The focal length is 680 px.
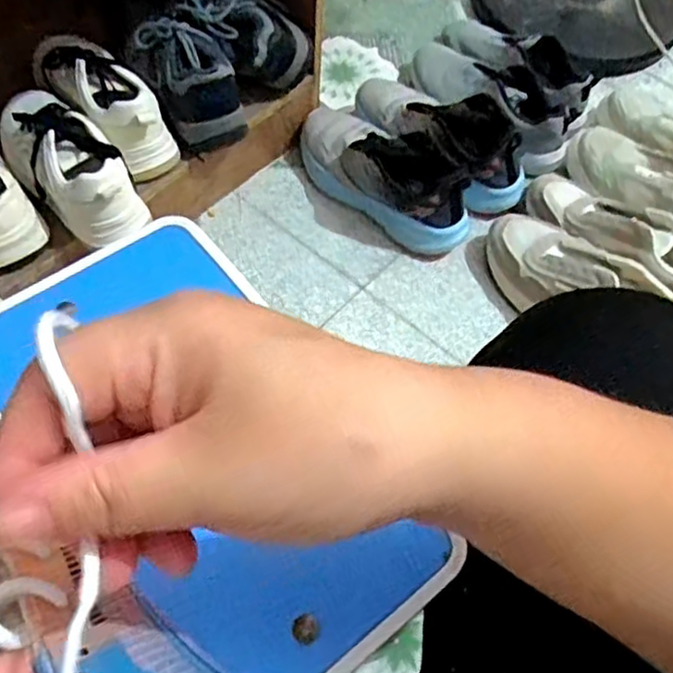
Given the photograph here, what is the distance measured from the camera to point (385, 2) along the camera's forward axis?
1207mm

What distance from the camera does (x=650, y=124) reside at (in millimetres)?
974

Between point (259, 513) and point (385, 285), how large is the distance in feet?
2.480

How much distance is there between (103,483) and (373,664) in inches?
22.97

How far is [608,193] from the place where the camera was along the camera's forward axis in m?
0.951

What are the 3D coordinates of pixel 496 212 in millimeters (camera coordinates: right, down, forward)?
(222, -172, 937)

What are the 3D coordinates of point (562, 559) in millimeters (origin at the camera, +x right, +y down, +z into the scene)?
(66, 65, 196)

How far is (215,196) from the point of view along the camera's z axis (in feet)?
3.079

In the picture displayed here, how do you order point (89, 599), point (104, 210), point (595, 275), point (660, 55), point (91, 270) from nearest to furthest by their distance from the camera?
point (89, 599)
point (91, 270)
point (104, 210)
point (595, 275)
point (660, 55)

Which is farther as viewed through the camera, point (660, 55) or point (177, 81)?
point (660, 55)

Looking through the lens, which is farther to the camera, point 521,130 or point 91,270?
point 521,130

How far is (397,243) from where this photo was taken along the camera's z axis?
92.2 centimetres

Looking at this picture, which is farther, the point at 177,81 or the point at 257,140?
the point at 257,140

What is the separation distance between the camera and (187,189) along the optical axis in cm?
86.4

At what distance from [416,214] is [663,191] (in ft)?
1.077

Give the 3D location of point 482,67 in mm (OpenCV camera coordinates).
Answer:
(224, -414, 1041)

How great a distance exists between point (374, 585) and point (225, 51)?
2.431 ft

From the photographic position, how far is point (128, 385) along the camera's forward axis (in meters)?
0.160

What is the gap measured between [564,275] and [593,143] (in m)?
0.271

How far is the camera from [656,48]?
3.741ft

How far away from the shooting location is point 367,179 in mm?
901

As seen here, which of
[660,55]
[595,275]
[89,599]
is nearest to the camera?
[89,599]

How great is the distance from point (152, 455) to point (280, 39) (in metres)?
0.788
